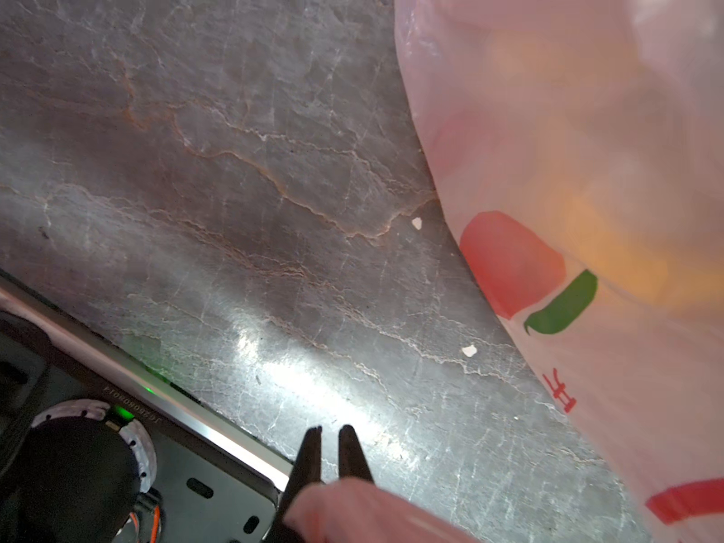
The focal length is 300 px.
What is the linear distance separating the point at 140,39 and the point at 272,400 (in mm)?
194

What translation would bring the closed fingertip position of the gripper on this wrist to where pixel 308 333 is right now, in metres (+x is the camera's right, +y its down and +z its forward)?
(-0.021, -0.017, 0.080)

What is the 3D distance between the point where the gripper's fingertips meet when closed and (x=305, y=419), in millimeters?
93

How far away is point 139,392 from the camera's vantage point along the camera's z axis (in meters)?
0.157

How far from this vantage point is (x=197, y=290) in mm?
160

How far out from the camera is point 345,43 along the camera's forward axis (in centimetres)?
16.5

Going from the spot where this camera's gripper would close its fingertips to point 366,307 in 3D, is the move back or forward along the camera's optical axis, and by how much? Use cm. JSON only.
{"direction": "forward", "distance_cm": 8.6}

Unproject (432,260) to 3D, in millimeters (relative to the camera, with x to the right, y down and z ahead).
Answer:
(40, -6, 185)

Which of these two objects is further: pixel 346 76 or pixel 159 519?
pixel 346 76

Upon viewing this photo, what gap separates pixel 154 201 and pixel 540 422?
0.262 metres

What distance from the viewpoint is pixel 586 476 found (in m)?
0.218

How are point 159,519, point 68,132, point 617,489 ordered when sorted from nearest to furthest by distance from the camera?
point 159,519 → point 68,132 → point 617,489

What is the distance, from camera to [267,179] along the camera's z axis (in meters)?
0.163

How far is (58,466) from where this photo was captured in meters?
0.144

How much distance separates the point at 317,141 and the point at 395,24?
7.3 cm

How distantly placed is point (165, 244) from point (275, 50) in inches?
4.48

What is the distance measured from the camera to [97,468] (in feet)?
0.374

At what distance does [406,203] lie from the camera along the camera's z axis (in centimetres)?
17.9

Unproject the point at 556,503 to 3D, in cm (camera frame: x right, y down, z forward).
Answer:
(12.5, 14.2, 21.6)

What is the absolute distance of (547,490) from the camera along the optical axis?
0.701ft

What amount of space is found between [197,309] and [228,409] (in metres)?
0.057

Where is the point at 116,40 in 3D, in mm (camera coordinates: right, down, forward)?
(-126, -110, 142)

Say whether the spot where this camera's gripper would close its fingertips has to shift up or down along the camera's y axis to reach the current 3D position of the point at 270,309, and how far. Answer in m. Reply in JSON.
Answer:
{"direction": "up", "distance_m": 0.030}

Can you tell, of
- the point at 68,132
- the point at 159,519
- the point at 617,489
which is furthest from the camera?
the point at 617,489

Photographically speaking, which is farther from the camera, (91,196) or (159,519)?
(91,196)

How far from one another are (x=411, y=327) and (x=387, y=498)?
0.397 ft
